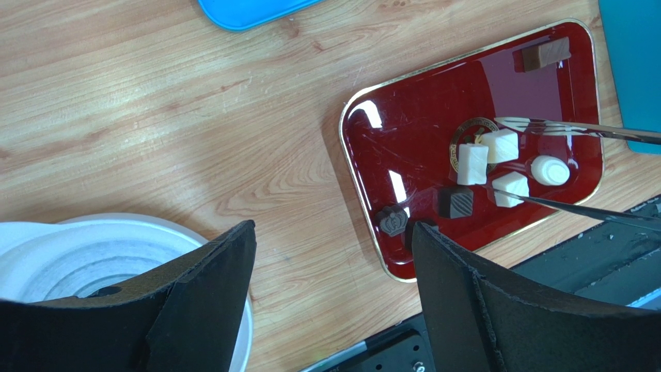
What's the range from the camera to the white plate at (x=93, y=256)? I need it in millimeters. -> ~233 millimeters
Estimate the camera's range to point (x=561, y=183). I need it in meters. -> ~0.316 meters
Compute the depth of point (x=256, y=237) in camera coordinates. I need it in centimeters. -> ~27.0 centimeters
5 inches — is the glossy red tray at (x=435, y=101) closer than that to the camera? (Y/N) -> N
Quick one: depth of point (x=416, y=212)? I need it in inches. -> ~11.7 inches
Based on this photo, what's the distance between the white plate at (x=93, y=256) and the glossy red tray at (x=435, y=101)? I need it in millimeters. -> ~285 millimeters
